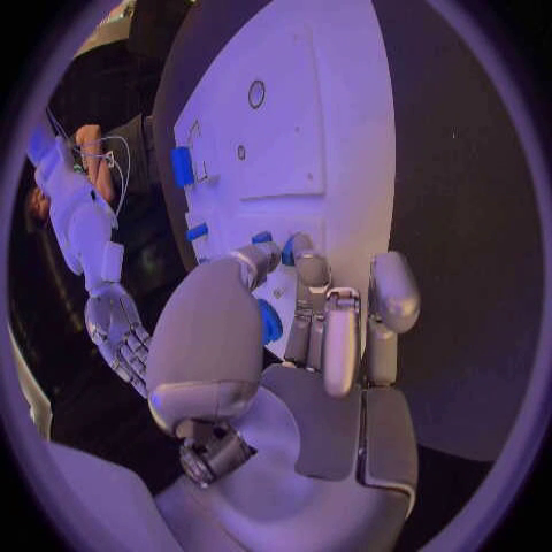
Input: Give the 3D distance separating the board seen at <334, 138> and the surface at <375, 162>.
Output: Approximately 3.1 cm.
Input: Where along the depth axis is the surface at <178, 212>, counting from the camera?
Output: Close to 37.3 cm.
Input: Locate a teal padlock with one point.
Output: This photo doesn't show any teal padlock.
